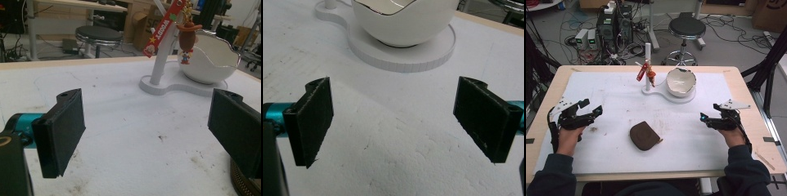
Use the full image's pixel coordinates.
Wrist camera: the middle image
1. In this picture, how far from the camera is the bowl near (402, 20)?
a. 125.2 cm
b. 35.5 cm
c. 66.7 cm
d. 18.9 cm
d.
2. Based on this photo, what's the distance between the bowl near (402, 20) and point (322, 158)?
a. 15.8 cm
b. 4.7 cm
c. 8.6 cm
a.
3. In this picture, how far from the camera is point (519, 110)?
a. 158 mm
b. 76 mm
b.
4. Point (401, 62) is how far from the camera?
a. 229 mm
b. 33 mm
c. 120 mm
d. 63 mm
a.
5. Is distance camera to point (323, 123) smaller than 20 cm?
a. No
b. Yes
b.
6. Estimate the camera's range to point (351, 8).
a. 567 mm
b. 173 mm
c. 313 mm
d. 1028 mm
c.
